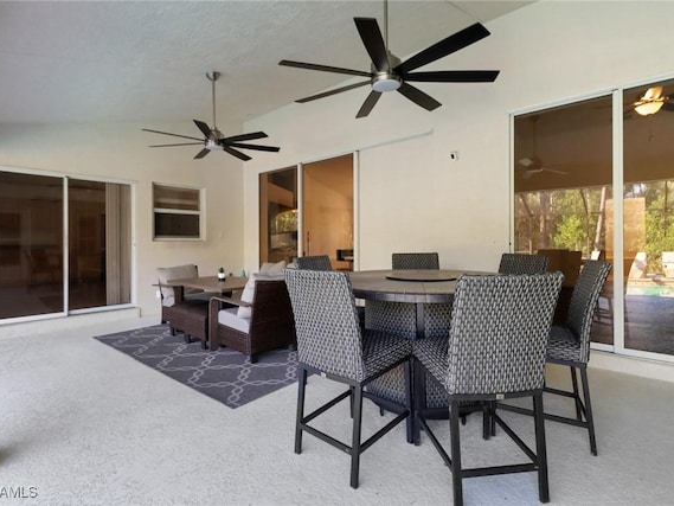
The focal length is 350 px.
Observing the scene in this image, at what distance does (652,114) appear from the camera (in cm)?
336

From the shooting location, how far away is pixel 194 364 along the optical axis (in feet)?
11.1

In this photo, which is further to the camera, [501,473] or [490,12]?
[490,12]

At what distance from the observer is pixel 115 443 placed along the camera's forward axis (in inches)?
79.5

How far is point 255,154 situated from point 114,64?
354 cm

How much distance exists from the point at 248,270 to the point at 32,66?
15.3 ft

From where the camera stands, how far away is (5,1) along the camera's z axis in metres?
2.45

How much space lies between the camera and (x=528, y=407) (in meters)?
2.50

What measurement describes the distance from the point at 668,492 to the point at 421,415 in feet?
3.69

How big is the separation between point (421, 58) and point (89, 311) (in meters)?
5.60

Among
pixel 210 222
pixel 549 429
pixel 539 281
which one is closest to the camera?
pixel 539 281

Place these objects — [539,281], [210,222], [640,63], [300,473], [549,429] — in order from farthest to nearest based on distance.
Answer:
[210,222]
[640,63]
[549,429]
[300,473]
[539,281]

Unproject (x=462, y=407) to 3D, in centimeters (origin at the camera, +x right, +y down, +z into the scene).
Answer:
(73, 89, 206)

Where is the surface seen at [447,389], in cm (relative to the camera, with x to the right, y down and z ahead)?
(47, 59, 153)

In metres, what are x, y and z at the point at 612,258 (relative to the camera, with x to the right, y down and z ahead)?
(2.65, 0.06, 3.42)

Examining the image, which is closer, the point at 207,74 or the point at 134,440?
the point at 134,440

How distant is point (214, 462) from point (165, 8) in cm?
337

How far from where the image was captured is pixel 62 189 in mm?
5018

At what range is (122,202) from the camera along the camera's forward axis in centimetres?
567

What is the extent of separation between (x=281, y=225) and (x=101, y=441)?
514 cm

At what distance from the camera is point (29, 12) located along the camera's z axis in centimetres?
260

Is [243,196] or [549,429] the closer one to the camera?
[549,429]

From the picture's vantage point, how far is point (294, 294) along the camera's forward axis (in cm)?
188
